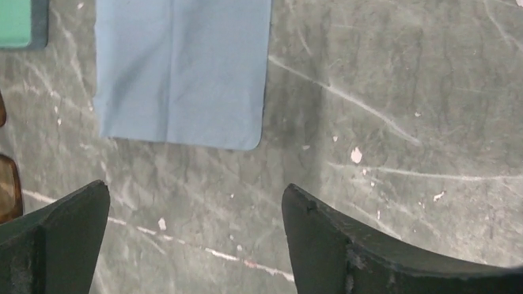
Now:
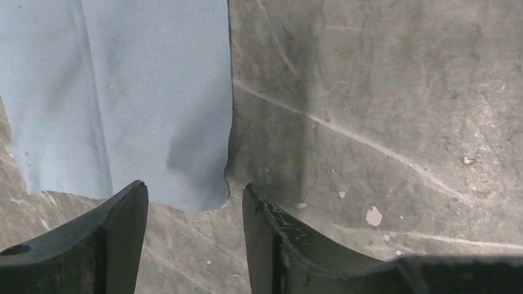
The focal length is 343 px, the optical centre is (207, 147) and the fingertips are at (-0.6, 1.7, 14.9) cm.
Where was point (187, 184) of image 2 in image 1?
[227, 131]
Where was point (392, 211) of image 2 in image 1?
[368, 151]
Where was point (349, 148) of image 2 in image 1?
[341, 104]
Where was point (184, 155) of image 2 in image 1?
[228, 108]
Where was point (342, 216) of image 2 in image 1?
[334, 155]
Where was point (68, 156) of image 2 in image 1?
[138, 108]
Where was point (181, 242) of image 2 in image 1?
[213, 179]
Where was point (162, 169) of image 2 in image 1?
[209, 119]
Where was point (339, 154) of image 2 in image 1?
[335, 109]
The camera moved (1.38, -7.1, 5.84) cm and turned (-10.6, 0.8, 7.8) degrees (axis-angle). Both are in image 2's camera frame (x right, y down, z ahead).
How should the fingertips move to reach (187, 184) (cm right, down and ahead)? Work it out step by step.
Same point in image 1: (227, 131)
Lens distortion: small
Without the rotation = (227, 131) rotated by (10.6, -0.8, -7.8) degrees = (216, 64)
Disparity in y = 64 - 184 = -120 px
Pixels from centre = 64 - 147 = -83 px
Depth = (focal length × move down - pixels from centre × move ahead) / disparity = (343 × (-7.1) - (-83) × 5.84) / (-120) = (-2435.3 - (-484.72)) / (-120) = -1950.58 / (-120) = 16.3 cm
Right of the camera = (x - centre x) × depth / focal length = (187 - 207) × 16.3 / 343 = -1.0 cm
Down from the camera = (y - centre y) × depth / focal length = (184 - 147) × 16.3 / 343 = 1.8 cm
Offset = (right, down, depth) - fingertips = (-1.0, 1.8, 16.3) - (-0.6, 1.7, 14.9) = (-0.4, 0.1, 1.4) cm
Is that point where the fingertips would close? maybe
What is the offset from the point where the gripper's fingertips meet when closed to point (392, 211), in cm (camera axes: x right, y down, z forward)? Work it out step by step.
Same point in image 1: (368, 151)
Lens distortion: small
Without the rotation = (368, 151) rotated by (10.6, -0.8, -7.8) degrees = (360, 65)
Disparity in y = 65 - 211 = -146 px
Pixels from centre = 65 - 147 = -82 px
Depth = (focal length × move down - pixels from centre × move ahead) / disparity = (343 × (-7.1) - (-82) × 5.84) / (-146) = (-2435.3 - (-478.88)) / (-146) = -1956.42 / (-146) = 13.4 cm
Right of the camera = (x - centre x) × depth / focal length = (392 - 207) × 13.4 / 343 = 7.2 cm
Down from the camera = (y - centre y) × depth / focal length = (211 - 147) × 13.4 / 343 = 2.5 cm
Offset = (right, down, depth) - fingertips = (7.2, 2.5, 13.4) - (-0.6, 1.7, 14.9) = (7.8, 0.8, -1.5) cm
Is that point where the fingertips would close? no
